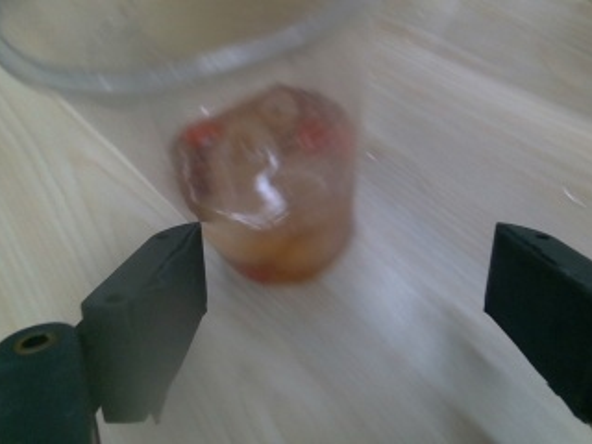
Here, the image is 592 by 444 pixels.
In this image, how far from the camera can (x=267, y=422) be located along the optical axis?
0.383 feet

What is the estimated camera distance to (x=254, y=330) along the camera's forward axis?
13.1 cm

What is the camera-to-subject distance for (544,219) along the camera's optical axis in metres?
0.135

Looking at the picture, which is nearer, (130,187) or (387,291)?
(387,291)

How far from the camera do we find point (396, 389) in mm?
116

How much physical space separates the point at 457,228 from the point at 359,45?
0.106 meters

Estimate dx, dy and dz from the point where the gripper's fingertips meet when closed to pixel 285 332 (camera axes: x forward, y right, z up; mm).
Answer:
(17, -17, -29)

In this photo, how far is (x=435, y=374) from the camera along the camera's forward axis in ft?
0.382

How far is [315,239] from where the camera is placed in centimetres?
13.4

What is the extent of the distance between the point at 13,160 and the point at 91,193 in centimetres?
4.8

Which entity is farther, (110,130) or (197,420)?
(110,130)

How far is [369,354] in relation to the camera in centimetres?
12.2

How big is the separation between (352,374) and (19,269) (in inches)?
5.09

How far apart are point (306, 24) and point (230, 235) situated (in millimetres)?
121

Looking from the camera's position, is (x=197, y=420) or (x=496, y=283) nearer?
(x=496, y=283)

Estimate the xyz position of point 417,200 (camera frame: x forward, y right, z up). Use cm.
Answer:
(14.6, 4.5, 0.8)

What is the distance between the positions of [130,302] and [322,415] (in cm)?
7.5

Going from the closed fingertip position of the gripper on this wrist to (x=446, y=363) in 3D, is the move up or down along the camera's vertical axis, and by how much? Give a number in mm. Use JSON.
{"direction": "down", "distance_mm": 36}

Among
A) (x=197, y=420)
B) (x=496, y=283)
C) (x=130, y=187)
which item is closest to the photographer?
(x=496, y=283)

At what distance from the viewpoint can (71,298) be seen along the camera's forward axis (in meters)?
0.146

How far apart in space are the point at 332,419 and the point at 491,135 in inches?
4.72

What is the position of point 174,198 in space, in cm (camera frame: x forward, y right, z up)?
(15.7, -4.7, 0.9)

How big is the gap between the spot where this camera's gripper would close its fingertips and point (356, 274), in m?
0.027

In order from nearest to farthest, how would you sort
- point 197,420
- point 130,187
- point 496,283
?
point 496,283 → point 197,420 → point 130,187

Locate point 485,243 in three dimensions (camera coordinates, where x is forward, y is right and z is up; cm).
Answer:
(13.4, 6.5, -0.7)

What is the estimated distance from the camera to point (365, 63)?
18.5 cm

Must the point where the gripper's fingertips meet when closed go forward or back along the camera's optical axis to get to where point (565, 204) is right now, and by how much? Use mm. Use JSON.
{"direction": "forward", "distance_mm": 25}
